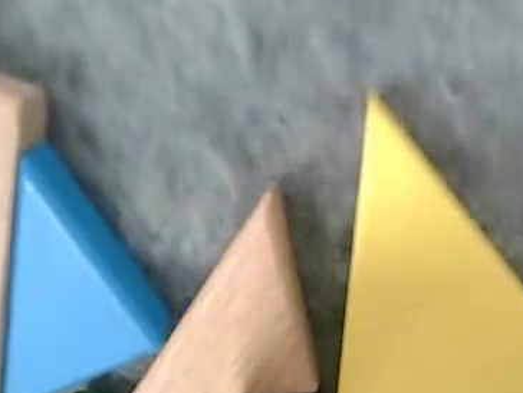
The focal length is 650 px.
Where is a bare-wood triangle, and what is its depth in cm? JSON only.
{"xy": [232, 324], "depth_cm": 10.1}
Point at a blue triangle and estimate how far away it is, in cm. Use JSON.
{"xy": [68, 295], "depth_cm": 10.0}
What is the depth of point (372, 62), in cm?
9.2
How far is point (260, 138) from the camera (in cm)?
9.7
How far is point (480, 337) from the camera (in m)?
0.103
